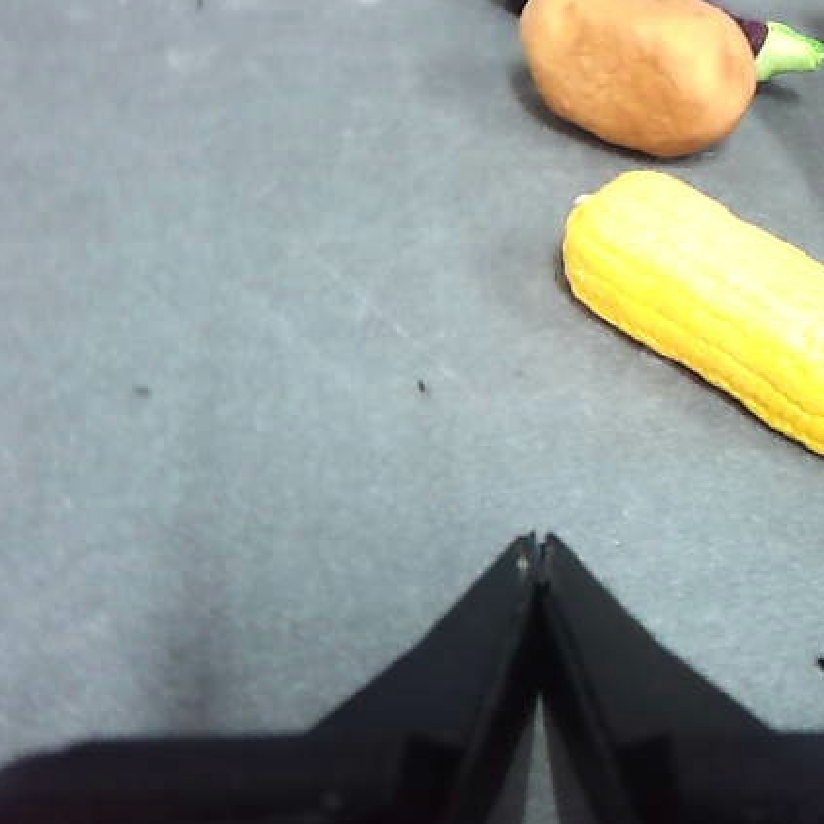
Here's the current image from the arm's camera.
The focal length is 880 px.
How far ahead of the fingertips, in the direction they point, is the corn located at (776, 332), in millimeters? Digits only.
108

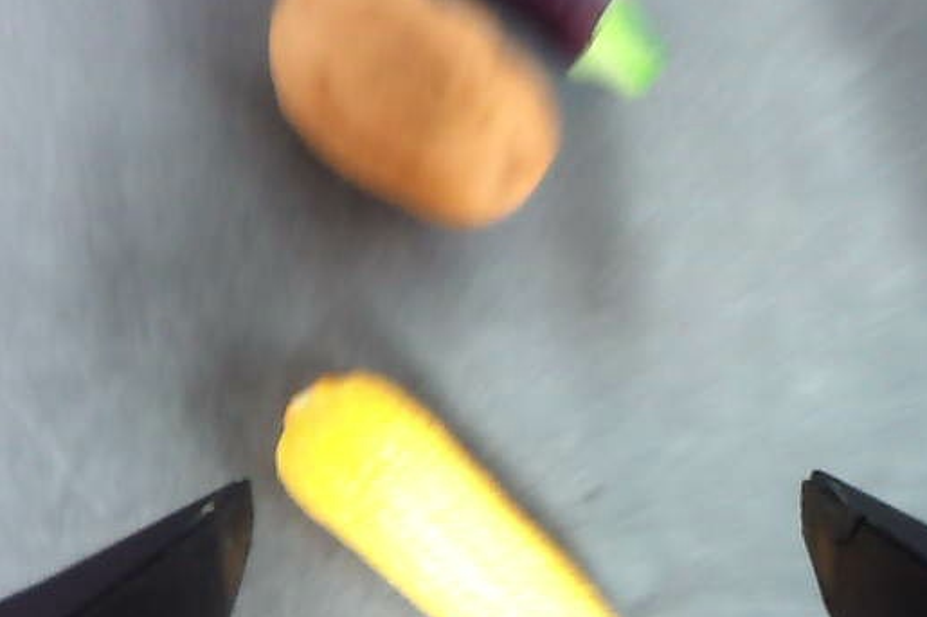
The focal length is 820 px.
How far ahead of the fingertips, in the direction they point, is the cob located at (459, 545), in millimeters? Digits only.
85

